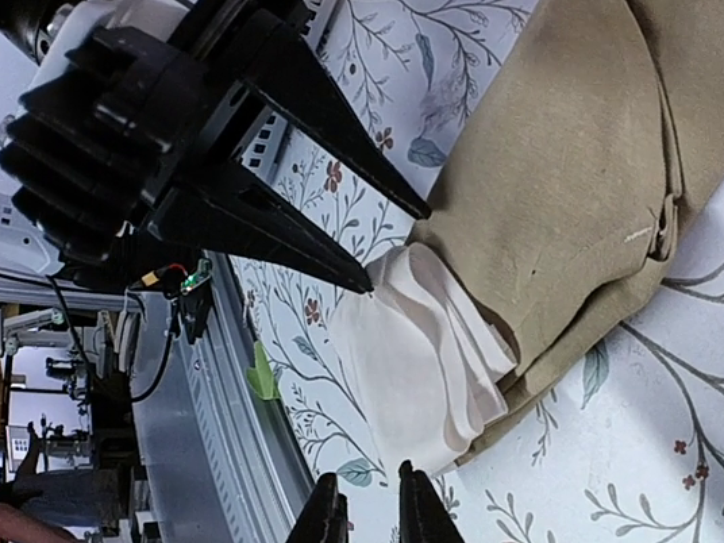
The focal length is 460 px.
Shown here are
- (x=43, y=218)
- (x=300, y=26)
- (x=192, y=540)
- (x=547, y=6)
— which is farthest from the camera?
(x=192, y=540)

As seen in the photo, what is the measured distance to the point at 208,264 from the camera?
1.351ft

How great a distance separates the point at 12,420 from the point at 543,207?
12.627 ft

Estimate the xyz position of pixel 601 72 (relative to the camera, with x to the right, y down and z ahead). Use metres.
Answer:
(0.070, -0.058, 0.113)

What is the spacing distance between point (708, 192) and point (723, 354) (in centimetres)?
4.2

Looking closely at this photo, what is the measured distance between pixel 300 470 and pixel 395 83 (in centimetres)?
24.8

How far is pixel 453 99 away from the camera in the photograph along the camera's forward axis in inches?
7.16

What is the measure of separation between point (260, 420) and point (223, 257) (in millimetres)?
156

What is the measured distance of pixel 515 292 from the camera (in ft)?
0.462

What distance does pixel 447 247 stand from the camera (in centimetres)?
16.1

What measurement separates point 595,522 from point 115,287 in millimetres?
448

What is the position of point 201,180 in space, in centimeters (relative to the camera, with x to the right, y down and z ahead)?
(-5.3, -3.0, 14.5)

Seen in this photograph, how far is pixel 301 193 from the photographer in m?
0.283

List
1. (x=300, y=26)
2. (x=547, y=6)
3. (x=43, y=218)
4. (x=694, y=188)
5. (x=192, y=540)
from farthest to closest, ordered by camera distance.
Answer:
1. (x=192, y=540)
2. (x=300, y=26)
3. (x=547, y=6)
4. (x=694, y=188)
5. (x=43, y=218)

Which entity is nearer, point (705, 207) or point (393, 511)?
point (393, 511)

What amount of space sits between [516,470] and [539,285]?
0.065 meters

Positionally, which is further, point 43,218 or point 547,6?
point 547,6

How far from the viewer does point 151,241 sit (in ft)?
1.460

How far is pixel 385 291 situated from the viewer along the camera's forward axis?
164 millimetres

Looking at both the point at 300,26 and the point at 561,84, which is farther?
the point at 300,26

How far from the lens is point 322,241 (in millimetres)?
173

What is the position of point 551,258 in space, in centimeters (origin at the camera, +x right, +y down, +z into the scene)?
(5.6, -0.4, 12.9)

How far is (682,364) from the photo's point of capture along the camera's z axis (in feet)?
0.334
